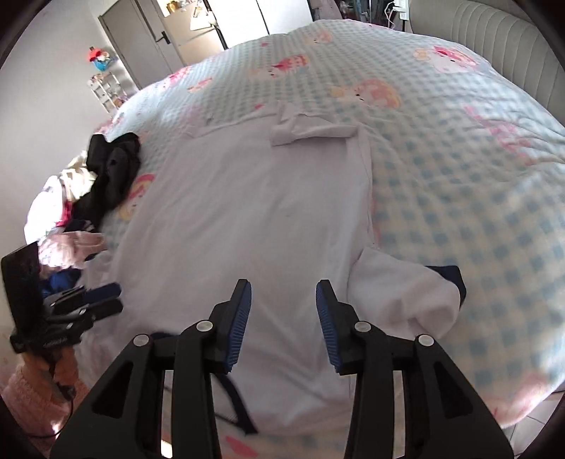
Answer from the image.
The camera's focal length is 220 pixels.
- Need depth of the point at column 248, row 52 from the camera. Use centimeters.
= 68.2
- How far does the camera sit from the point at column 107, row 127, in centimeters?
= 93.1
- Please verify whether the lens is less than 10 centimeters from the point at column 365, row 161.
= No.
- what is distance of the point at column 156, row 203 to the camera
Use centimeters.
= 30.3
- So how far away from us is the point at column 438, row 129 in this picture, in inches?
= 9.9
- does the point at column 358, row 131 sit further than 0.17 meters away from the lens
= Yes.
